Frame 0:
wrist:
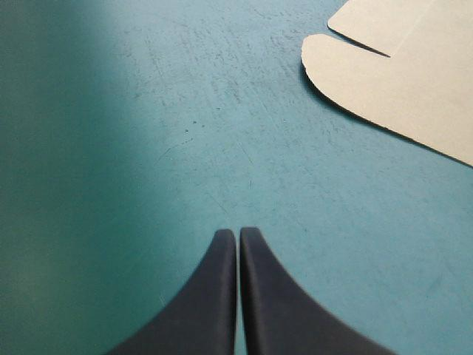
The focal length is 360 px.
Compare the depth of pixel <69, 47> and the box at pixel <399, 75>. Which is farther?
pixel <69, 47>

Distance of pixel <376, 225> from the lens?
287 mm

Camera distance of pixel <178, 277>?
267 mm

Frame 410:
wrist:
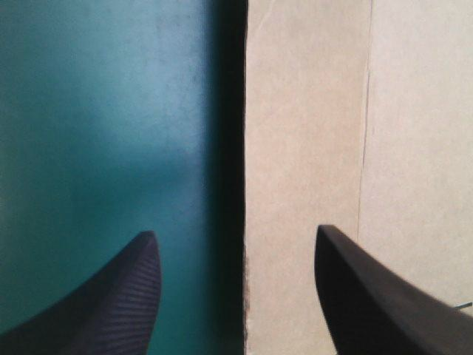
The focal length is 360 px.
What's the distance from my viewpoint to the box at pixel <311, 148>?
228 mm

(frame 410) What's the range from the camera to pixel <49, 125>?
177 mm

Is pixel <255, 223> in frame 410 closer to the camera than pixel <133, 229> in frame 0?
yes

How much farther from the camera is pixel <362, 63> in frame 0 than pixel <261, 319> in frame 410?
187 mm

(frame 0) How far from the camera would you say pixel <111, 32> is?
484 mm

